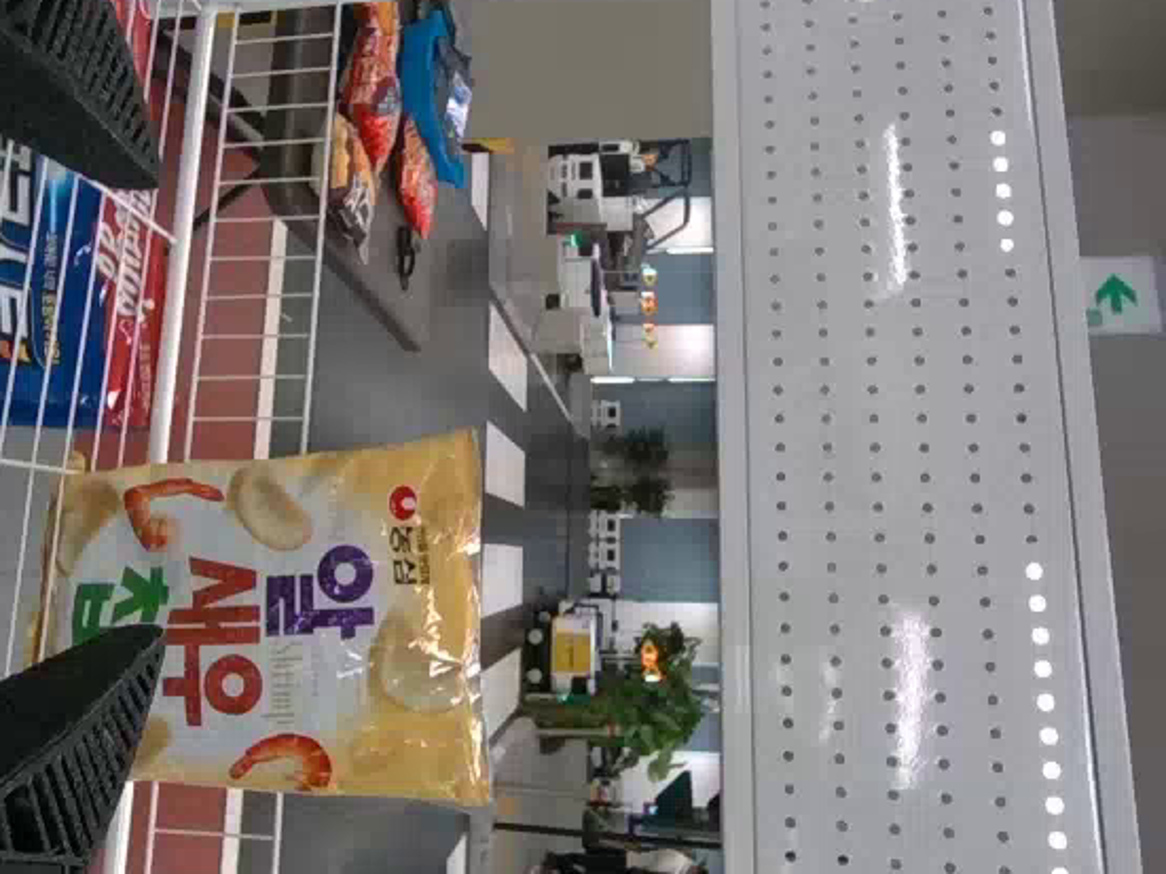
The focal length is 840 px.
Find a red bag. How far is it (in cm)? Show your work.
Position in the image: (415, 164)
Edges: (417, 130), (417, 231)
Span in the image = 231 - 130 = 101 px
True span ≈ 19.7 cm
Distance = focal length * true span / span in the image = 840 * 19.7 / 101 = 163.8 cm
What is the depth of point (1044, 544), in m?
0.423
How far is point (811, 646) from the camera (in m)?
0.430
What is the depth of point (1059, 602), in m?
0.416
